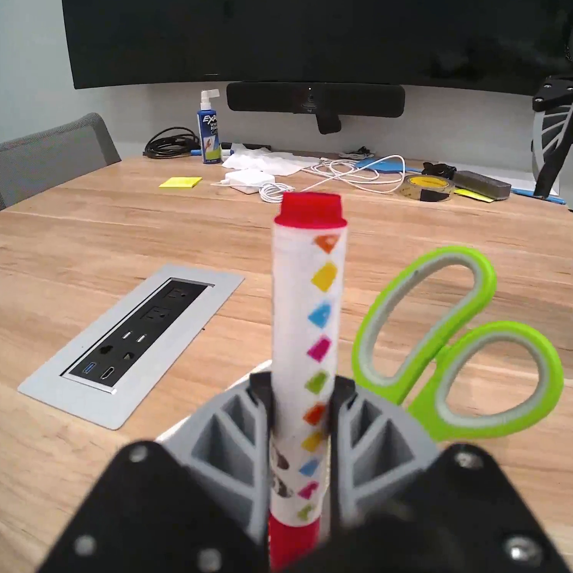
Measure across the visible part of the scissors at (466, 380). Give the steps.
True size ~ 7.2 cm
Endpoints: (392, 281), (507, 434)
Size in pixels = sqrt((507 - 392)**2 + (434 - 281)**2) = 191 px
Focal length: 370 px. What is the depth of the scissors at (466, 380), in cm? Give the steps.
Distance = focal length * true size / size in pixels = 370 * 7.2 / 191 = 13.9 cm
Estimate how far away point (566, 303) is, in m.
0.430
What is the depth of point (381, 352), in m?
0.356
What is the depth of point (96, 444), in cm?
26.3
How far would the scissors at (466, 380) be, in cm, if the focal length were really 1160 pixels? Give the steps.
Distance = focal length * true size / size in pixels = 1160 * 7.2 / 191 = 43.7 cm
